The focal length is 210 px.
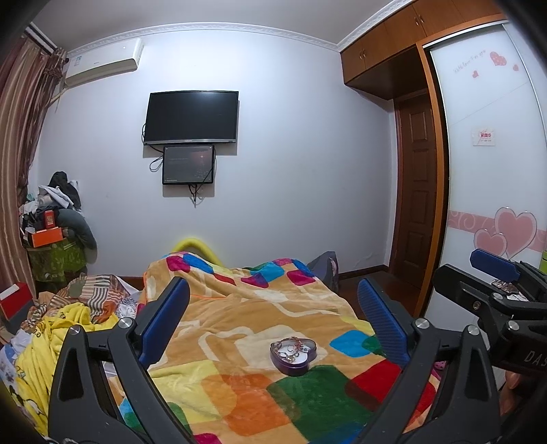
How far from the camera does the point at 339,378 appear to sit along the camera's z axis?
1.008ft

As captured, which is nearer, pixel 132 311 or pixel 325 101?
pixel 132 311

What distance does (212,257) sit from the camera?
160.5 cm

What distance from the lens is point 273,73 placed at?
1.544 meters

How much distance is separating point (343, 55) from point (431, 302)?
239.8cm

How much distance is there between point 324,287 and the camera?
2.946 ft

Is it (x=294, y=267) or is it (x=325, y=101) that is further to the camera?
(x=325, y=101)

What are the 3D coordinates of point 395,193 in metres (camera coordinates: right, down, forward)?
(1.353, -0.299, 2.052)

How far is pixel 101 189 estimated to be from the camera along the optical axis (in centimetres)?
127.8

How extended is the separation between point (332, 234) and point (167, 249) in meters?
1.478

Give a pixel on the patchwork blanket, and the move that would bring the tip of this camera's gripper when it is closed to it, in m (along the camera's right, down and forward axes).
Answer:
(239, 386), offset (-0.061, 0.261, 0.153)

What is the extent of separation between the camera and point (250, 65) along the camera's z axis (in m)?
1.474

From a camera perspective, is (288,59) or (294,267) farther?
(288,59)

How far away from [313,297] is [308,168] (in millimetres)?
1234

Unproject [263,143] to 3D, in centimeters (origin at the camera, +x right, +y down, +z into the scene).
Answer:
(-8.8, -62.0, 162.9)

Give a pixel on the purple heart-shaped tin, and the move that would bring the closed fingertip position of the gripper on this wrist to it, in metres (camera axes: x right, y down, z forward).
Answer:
(293, 352), offset (0.043, 0.252, 0.260)

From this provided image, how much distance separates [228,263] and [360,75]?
208.7 cm

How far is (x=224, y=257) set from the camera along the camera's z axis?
5.524ft

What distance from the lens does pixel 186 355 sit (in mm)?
368
